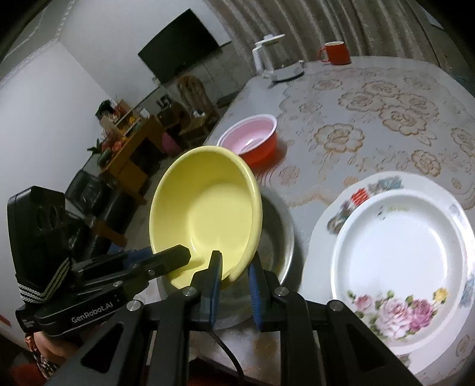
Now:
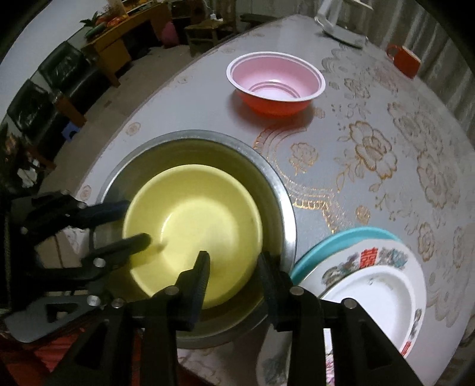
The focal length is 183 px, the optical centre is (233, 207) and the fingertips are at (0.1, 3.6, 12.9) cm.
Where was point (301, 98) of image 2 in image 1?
[266, 138]
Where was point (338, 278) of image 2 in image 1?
[342, 224]
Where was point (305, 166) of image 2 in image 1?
[294, 180]
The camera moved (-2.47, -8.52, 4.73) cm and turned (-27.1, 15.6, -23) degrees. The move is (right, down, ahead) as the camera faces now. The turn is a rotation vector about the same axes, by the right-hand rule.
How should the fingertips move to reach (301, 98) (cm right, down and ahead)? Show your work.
Same point in image 1: (266, 138)
Lens distortion: too large to triangulate
Depth by eye ~ 14.7 cm
Right of the camera ~ 6.7 cm
Down from the camera ~ -10.7 cm
From the fingertips = (right, down, depth) - fingertips = (6.7, -10.7, 14.7) - (0.1, 3.6, 12.9) = (6.6, -14.3, 1.8) cm
If I closed now, would that point be between the fingertips? no
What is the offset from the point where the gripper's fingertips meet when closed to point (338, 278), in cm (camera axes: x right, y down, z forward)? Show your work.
Same point in image 1: (342, 224)
Lens distortion: large, but it has little effect on this depth
Corrected for the turn = (342, 224) rotated by (27.1, -15.6, 23) degrees = (288, 169)
Parallax in y = 169 - 278 = -109 px
Pixels from centre = 169 - 207 = -38 px
Depth = (focal length * move down - pixels from centre * move ahead) / parallax = (183 * (-8.52) - (-38) * 4.73) / (-109) = (-1559.16 - (-179.74)) / (-109) = -1379.42 / (-109) = 12.7 cm
Right of the camera ~ 8.8 cm
Down from the camera ~ 6.0 cm
From the fingertips = (right, down, depth) - fingertips = (8.8, 6.0, 12.7) - (0.1, 3.6, 12.9) = (8.7, 2.4, -0.2) cm
If I closed now, would that point be between the fingertips? no
